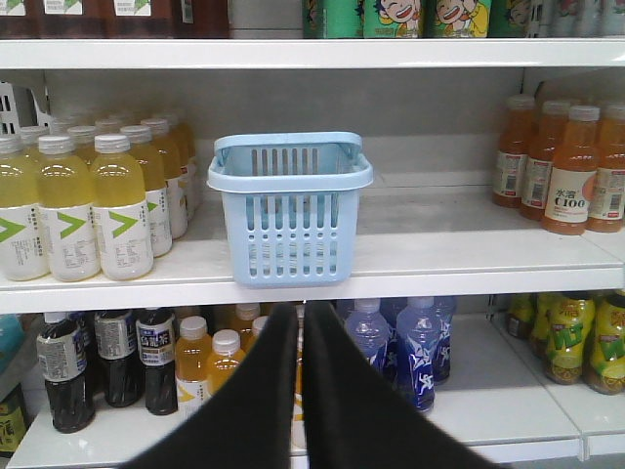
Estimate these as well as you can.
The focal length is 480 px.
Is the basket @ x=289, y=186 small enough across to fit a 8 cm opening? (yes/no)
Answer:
No
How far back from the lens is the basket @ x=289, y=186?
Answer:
Close to 0.541 m.
